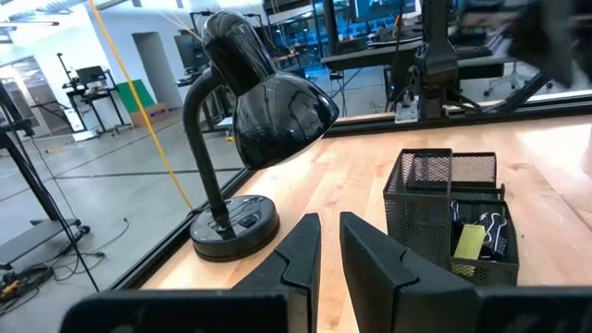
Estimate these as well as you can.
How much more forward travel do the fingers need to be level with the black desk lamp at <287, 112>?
22.0cm ahead.
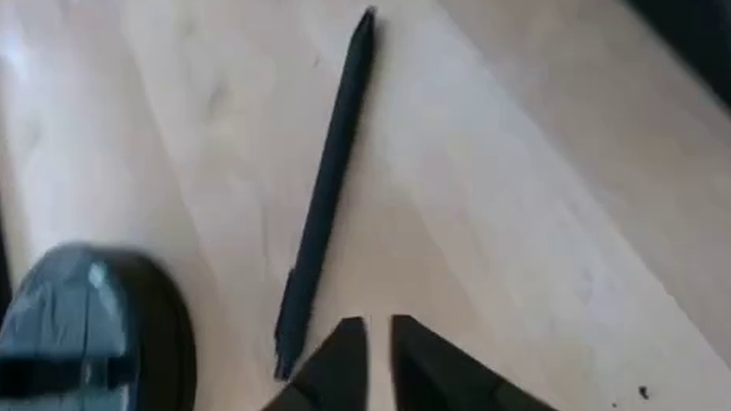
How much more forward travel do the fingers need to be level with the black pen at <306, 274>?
8.2cm ahead.
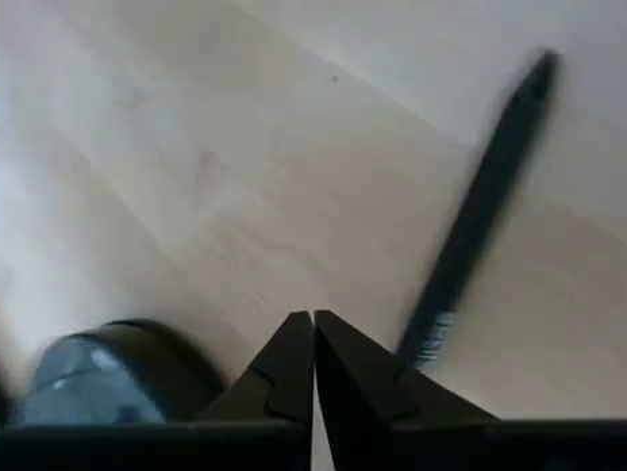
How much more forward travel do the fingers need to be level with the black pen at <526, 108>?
1.2cm ahead.
